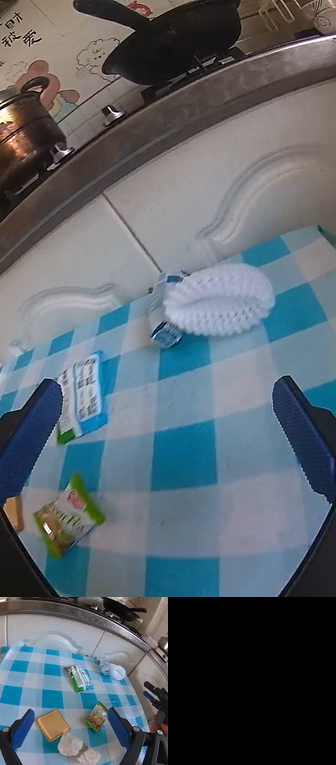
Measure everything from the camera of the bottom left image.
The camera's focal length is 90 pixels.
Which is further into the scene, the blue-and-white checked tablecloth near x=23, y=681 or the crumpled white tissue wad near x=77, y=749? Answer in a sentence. The blue-and-white checked tablecloth is further away.
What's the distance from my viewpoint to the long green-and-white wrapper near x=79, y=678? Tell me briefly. About 31.0 cm.
